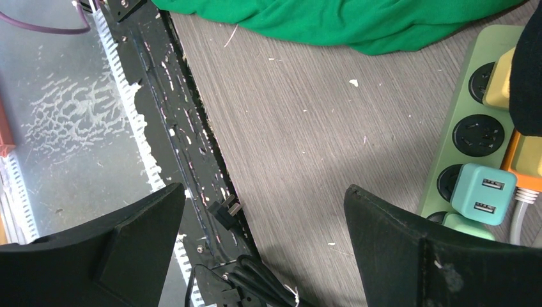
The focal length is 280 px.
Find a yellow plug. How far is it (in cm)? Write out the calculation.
Location: (495, 98)
Endpoints: (495, 107), (500, 57)
Span in the image = √((500 - 495)² + (107 - 57)²) = 50 px
Real span ≈ 3.9 cm
Distance = focal length · real span / span in the image = 280 · 3.9 / 50 = 21.8 cm
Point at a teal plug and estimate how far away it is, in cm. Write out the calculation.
Location: (482, 194)
Endpoints: (474, 220), (491, 168)
Span in the image = √((491 - 474)² + (220 - 168)²) = 55 px
Real span ≈ 3.9 cm
Distance = focal length · real span / span in the image = 280 · 3.9 / 55 = 19.9 cm
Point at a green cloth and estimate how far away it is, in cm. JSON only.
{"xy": [381, 27], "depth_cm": 26.2}
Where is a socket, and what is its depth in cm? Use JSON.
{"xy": [495, 41], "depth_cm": 22.9}
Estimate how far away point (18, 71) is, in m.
0.57
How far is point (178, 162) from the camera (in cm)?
40.4
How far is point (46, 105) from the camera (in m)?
0.53
